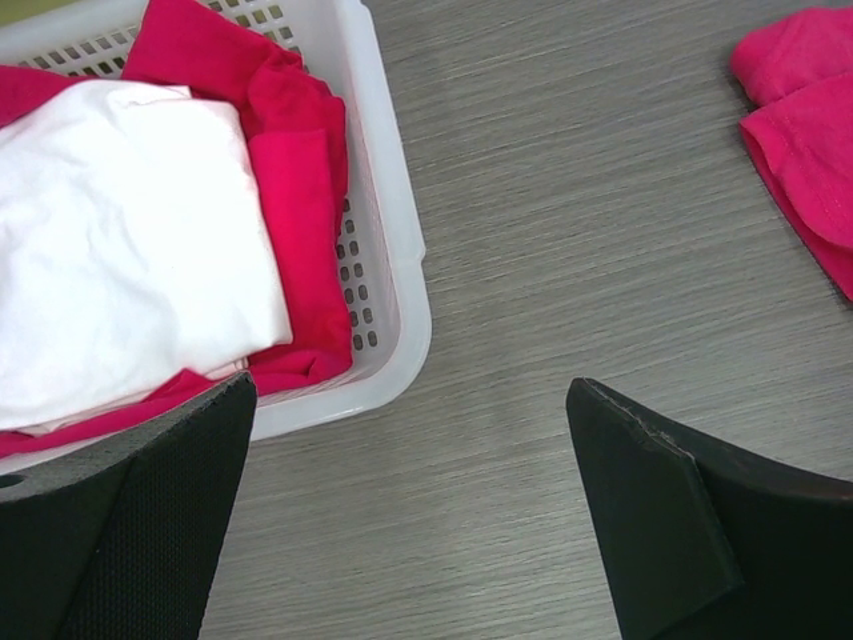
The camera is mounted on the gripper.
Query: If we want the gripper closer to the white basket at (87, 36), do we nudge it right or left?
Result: Left.
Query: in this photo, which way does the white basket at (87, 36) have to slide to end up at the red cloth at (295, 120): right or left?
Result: Right.
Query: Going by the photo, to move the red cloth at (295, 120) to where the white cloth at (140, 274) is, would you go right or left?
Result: Left.
